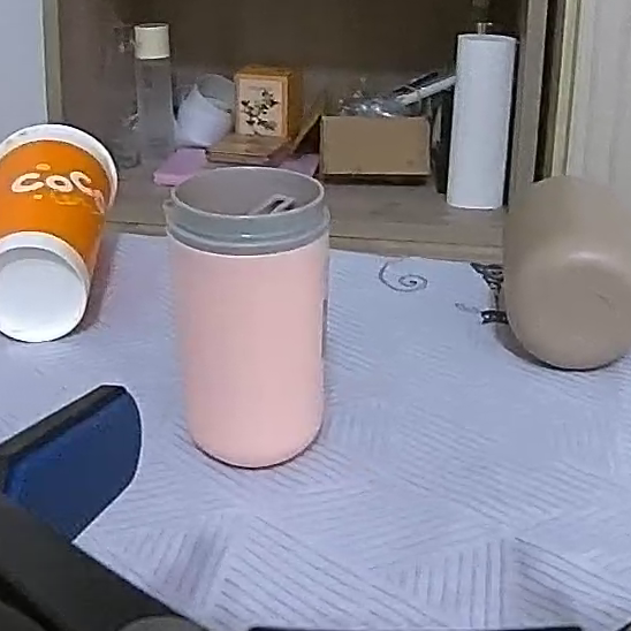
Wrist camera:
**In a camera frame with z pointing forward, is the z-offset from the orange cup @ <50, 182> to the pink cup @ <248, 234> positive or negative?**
Negative.

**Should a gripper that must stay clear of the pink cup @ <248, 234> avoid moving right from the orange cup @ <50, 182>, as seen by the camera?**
Yes.

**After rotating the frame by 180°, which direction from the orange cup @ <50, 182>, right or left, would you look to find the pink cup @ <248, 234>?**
Left.

